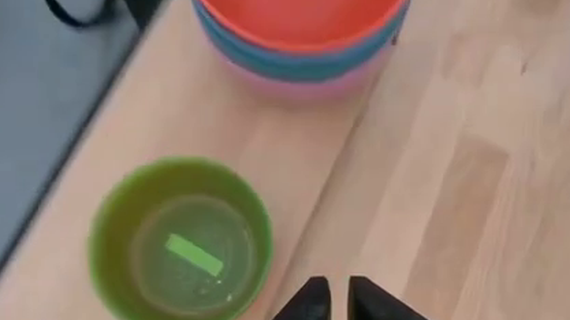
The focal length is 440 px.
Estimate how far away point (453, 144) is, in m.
0.42
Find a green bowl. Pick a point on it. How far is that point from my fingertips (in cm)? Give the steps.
Where the fingertips would meet: at (345, 301), depth ~ 11.0 cm
Green bowl: at (181, 248), depth ~ 32.9 cm
Ahead = object depth - fingertip depth = 32.9 - 11.0 = 21.9 cm
Right of the fingertips ~ -10.2 cm
Down from the fingertips ~ -0.1 cm
Distance = sqrt(ahead**2 + right**2 + down**2) = sqrt(21.9**2 + (-10.2)**2 + (-0.1)**2) = 24.2 cm
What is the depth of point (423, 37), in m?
0.45
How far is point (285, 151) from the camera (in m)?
0.37
